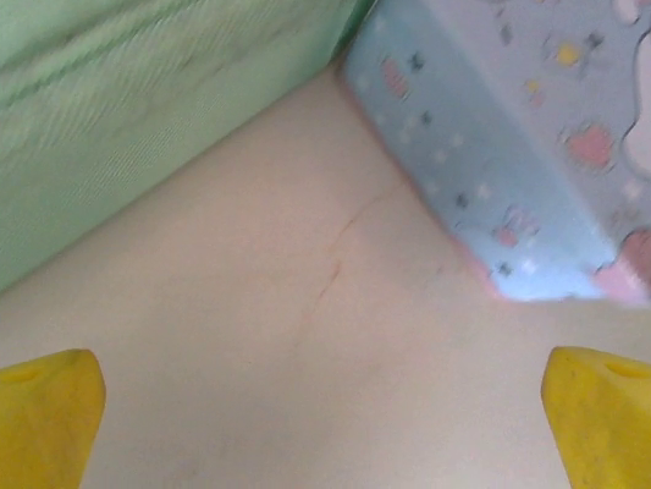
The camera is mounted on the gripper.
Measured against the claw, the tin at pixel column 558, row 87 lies right.
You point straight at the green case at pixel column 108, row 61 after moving 4.3 cm to the left and 5.4 cm up.
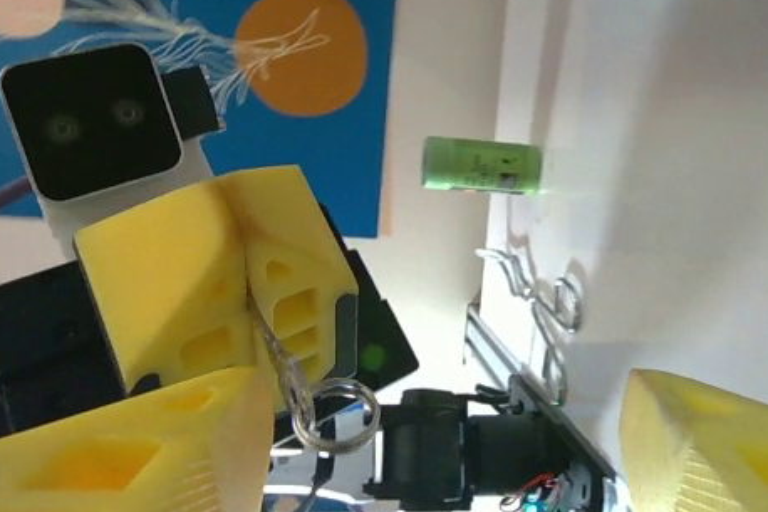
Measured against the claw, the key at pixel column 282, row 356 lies left.
